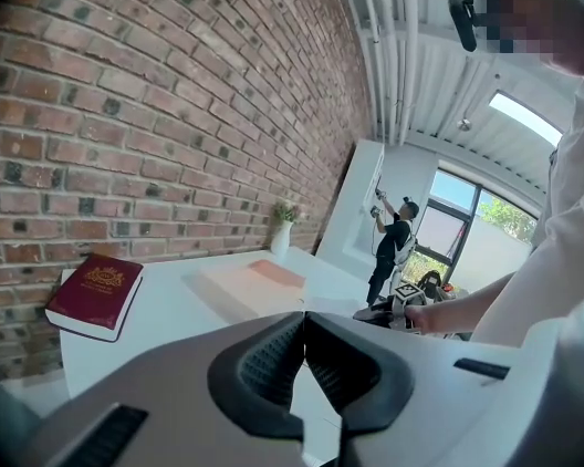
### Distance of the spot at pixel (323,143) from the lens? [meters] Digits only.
1.158

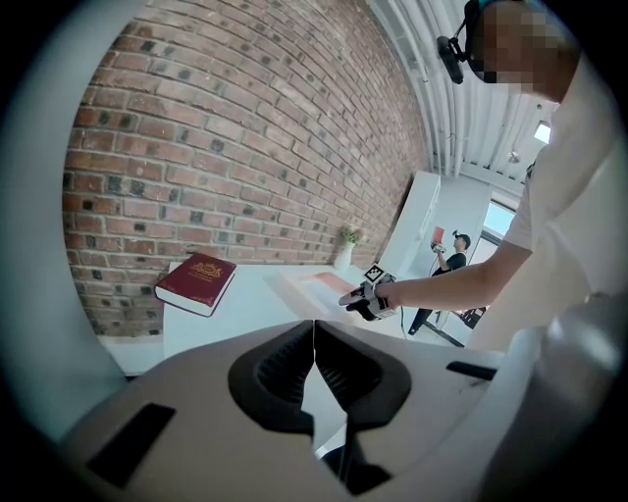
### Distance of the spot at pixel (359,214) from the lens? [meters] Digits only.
1.100

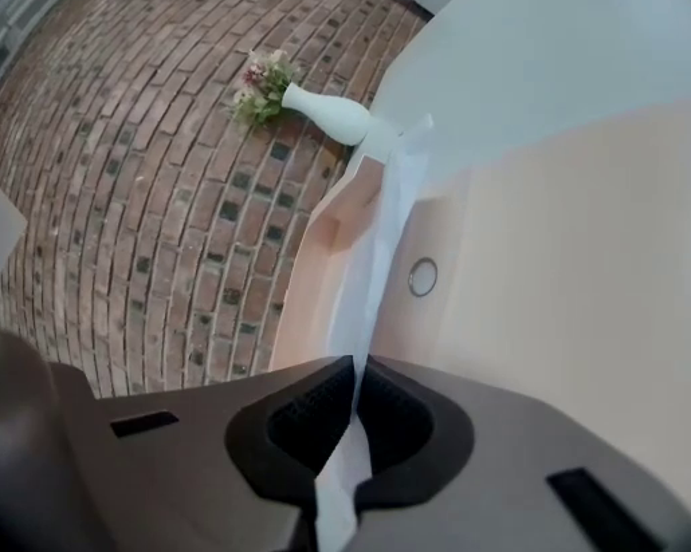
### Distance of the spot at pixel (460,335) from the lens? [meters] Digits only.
0.109

